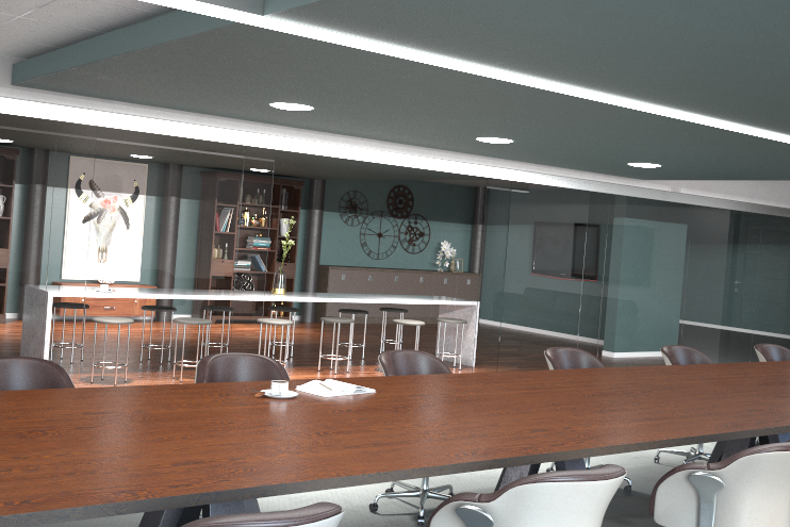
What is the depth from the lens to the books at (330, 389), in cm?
381.3
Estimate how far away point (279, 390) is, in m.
3.57
